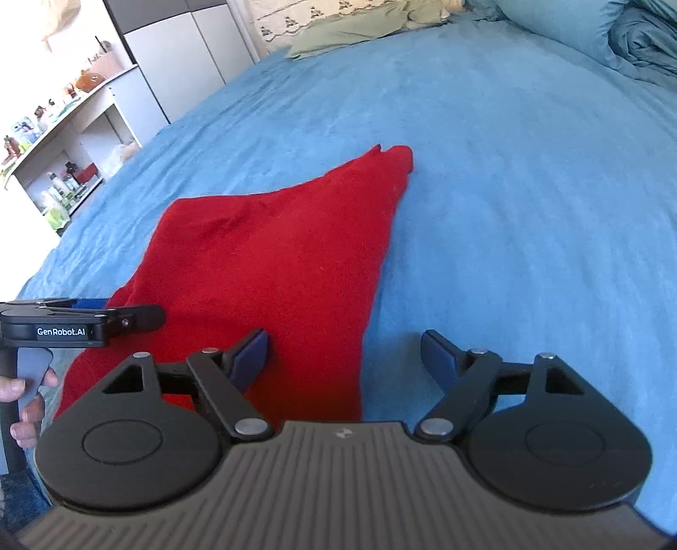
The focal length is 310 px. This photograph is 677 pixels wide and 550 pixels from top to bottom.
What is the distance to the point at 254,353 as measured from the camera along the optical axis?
0.395 feet

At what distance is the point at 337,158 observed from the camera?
0.290 m

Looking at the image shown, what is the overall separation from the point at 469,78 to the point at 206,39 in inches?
56.08

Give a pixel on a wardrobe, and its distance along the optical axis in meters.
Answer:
(185, 55), 1.037 meters

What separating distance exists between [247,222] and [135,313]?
0.103 meters

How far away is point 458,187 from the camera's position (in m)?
0.203

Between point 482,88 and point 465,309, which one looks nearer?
point 465,309

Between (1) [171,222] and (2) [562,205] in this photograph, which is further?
(1) [171,222]

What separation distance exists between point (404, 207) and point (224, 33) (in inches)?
68.49

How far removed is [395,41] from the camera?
30.07 inches

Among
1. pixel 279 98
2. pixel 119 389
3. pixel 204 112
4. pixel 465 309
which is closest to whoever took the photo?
pixel 119 389

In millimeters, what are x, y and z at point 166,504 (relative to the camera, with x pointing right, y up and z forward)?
(-31, -42, 37)

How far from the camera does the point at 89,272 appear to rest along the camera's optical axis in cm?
31.1

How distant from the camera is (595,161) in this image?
0.179m

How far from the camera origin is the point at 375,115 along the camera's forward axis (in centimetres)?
34.8

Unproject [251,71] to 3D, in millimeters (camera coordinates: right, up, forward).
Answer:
(-380, 797, 1078)

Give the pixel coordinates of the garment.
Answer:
(271, 271)

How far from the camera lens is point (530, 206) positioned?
17.0 cm
